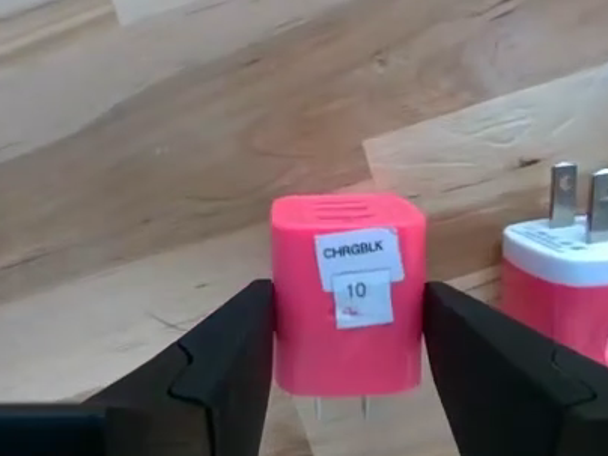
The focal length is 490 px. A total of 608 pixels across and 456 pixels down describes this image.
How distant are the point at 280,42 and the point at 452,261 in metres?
0.08

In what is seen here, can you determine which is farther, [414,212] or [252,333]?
[414,212]

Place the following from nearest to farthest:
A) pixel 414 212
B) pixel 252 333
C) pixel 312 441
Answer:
1. pixel 252 333
2. pixel 414 212
3. pixel 312 441

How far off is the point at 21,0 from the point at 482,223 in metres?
0.13

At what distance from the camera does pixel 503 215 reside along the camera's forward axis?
137mm

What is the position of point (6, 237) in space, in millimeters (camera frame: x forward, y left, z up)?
(130, 80, -2)

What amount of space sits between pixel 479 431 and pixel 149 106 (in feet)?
0.34

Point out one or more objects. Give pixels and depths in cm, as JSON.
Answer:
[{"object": "pink charger block", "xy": [349, 292], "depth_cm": 9.9}]

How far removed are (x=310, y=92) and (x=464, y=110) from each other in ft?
0.14

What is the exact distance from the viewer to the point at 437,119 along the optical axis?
0.13m

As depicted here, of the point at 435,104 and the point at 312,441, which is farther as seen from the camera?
the point at 312,441

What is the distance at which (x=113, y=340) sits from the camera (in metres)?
0.14

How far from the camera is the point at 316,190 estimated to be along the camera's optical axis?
0.13m

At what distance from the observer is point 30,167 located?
12.6 centimetres

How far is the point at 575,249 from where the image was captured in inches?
4.49

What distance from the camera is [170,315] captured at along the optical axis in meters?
0.14

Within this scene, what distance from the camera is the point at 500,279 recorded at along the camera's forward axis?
141 mm

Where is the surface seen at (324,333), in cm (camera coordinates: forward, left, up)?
(9.9, -0.4, -2.1)
